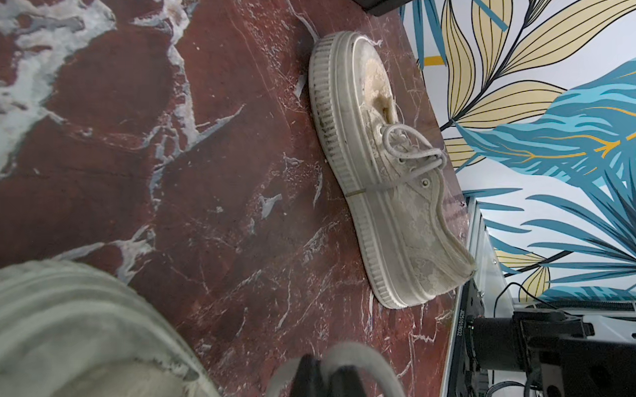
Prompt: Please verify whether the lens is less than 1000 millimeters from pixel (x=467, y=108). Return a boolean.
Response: True

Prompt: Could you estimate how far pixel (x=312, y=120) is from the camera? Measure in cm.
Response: 29.6 centimeters

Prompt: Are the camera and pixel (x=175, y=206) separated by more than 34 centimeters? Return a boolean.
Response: False

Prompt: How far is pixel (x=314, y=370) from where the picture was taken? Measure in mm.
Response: 87 millimeters

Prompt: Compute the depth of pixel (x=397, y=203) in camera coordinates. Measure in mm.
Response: 290 millimeters

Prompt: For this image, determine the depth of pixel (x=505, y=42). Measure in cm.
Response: 55.8 centimeters

